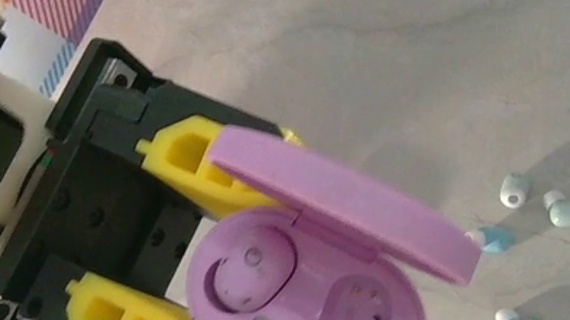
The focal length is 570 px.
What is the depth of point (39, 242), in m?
0.161
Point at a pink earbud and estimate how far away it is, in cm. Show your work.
Position in the image: (258, 267)
Opposite edges: (222, 303), (287, 237)
Apparent span = sqrt((287 - 222)**2 + (303 - 237)**2) = 93 px
Physical span ~ 2.2 cm
Distance from the camera = focal length * physical span / apparent span = 570 * 2.2 / 93 = 13.5 cm
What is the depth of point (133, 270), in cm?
19.3
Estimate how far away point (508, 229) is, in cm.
34.8
